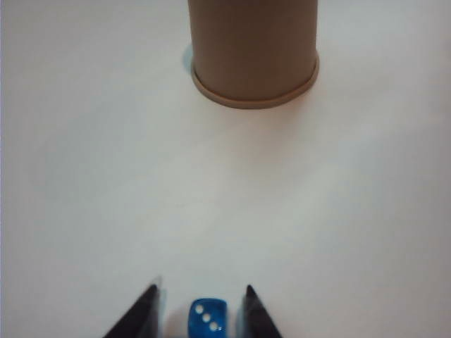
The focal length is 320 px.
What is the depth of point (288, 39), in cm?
14.3
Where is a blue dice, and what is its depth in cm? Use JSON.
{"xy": [207, 320], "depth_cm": 9.8}
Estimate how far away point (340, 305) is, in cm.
10.7
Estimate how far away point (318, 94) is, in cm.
16.7
